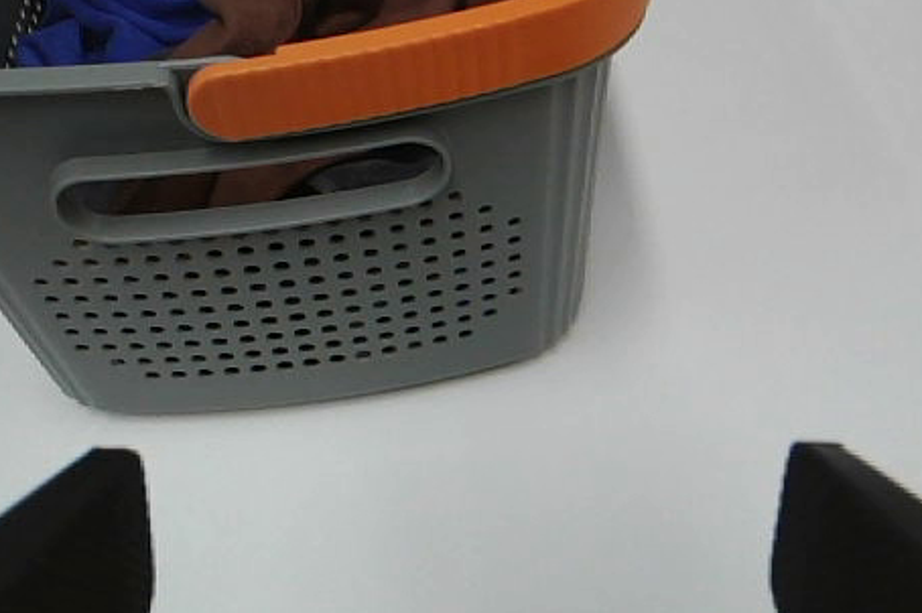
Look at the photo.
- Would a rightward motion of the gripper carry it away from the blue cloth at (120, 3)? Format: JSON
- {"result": true}
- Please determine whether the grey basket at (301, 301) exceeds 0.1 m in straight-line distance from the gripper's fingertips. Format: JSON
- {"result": true}
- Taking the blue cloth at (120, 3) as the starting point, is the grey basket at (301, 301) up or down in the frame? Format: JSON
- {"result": "down"}
